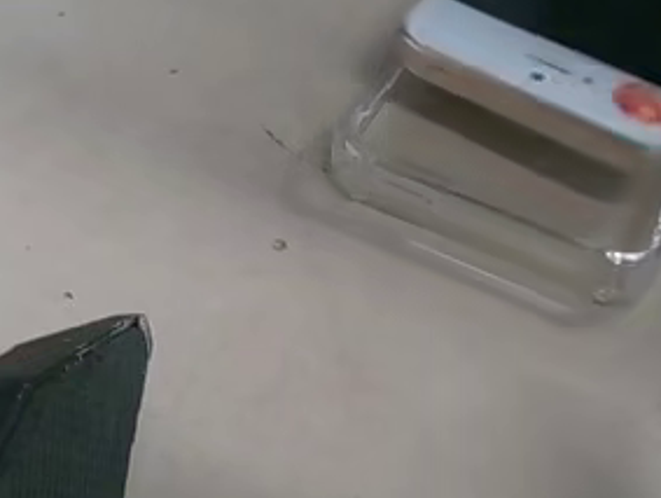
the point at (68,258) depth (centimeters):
14.1
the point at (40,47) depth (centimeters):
17.3
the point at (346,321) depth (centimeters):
13.7
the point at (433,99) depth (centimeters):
16.5
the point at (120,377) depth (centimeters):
9.4
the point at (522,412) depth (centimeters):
12.7
